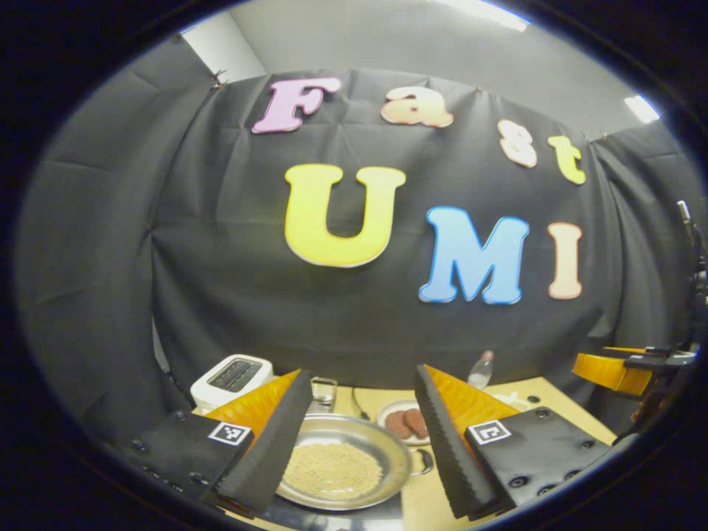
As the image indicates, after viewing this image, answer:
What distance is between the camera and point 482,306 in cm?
66.0

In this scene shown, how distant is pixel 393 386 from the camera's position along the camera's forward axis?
0.686m

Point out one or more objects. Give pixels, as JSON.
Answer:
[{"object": "dark induction cooktop", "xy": [360, 517]}, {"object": "steel pot", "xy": [338, 466]}]

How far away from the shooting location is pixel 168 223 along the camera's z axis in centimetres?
62.4

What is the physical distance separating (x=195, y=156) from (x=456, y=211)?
0.946m

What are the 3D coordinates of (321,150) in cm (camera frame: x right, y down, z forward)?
(-10.8, -42.6, 67.7)

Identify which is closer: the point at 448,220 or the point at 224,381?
the point at 224,381

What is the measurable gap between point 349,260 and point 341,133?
0.500 m

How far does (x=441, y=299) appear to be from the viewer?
2.202 feet

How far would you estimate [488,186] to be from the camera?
0.655 m

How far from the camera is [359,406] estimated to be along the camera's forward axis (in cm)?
57.3

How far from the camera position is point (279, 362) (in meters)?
0.688

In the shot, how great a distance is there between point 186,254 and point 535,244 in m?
1.185

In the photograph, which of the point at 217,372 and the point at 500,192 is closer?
the point at 217,372

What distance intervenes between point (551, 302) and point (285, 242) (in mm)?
950

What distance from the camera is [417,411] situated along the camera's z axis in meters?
0.519

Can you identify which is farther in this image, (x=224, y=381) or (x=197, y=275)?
(x=197, y=275)

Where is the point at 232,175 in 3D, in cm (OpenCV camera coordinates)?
(-40.7, -34.1, 66.1)
